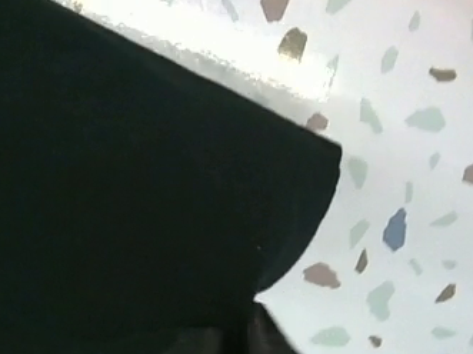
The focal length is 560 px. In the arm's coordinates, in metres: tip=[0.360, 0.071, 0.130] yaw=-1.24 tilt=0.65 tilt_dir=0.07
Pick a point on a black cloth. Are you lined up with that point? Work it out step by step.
Black cloth: pixel (16, 199)
Going straight down, the gripper lands at: (190, 227)
Error right in the image ≈ -0.071 m
Error up in the image ≈ 0.014 m
Image right, in the arm's axes = (cos(yaw), sin(yaw)) = (cos(-1.24), sin(-1.24)) = (0.325, -0.946)
Image up, in the arm's axes = (-sin(yaw), cos(yaw)) = (0.946, 0.325)
Move = error right × image right + error up × image up = -0.071 × (0.325, -0.946) + 0.014 × (0.946, 0.325) = (-0.010, 0.072) m
New position = tip + move = (0.360, 0.071) + (-0.010, 0.072) = (0.350, 0.143) m
Length of the move = √((-0.010)² + 0.072²) = 0.073 m
Lined up (within 0.02 m)? 0.073 ≥ 0.02, so no
